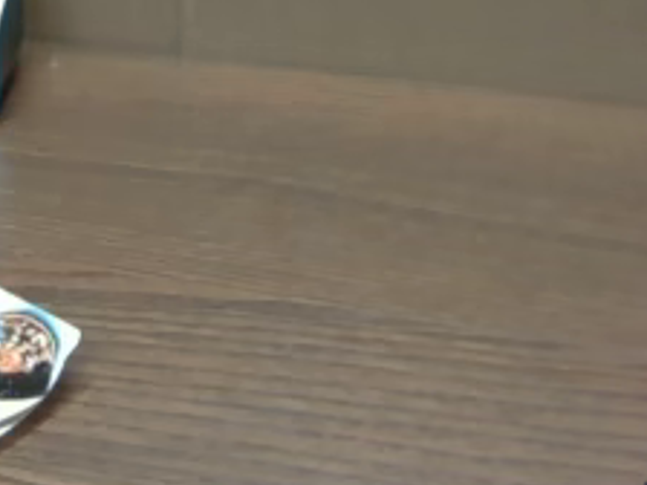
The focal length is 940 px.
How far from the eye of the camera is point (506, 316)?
0.423m

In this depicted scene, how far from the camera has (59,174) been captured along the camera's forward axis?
48.8 cm

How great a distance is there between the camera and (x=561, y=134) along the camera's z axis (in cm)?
57.6

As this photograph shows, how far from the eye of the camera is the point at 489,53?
1.995 feet

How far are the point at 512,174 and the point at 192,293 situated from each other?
0.675 ft

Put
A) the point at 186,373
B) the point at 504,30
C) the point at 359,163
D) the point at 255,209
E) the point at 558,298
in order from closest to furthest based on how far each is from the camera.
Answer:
the point at 186,373
the point at 558,298
the point at 255,209
the point at 359,163
the point at 504,30

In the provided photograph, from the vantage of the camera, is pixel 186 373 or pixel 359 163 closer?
pixel 186 373

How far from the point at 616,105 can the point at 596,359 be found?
0.260 m

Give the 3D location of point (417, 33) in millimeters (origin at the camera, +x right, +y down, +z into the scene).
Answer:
(59, -135, 607)

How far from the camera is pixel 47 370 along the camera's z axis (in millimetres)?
334

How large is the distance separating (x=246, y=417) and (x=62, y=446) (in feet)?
0.226

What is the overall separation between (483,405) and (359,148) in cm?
20.7

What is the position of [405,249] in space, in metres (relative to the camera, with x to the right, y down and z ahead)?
(0.037, 0.003, 0.459)

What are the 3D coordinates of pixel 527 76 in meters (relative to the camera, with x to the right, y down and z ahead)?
(0.127, -0.107, 0.614)

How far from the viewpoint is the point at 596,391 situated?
0.387 metres

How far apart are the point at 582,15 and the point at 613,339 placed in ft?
0.818

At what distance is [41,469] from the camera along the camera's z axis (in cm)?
32.3

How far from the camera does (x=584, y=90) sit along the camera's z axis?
0.614m

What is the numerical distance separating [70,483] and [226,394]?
2.79 inches

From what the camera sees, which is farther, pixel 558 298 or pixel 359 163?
pixel 359 163

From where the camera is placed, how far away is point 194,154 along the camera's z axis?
0.519 metres

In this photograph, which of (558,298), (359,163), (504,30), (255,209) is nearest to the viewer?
(558,298)

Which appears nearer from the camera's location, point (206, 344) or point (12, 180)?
point (206, 344)
